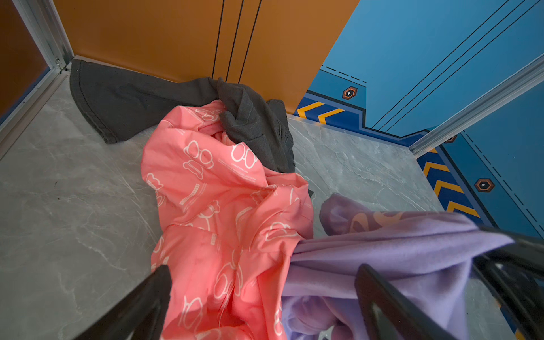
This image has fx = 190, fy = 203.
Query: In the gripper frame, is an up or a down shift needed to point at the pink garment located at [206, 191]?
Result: down
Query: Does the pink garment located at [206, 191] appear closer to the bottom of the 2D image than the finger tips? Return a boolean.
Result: False
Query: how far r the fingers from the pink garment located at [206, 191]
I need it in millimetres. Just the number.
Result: 170
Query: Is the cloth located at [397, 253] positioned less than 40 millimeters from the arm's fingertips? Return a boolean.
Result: False
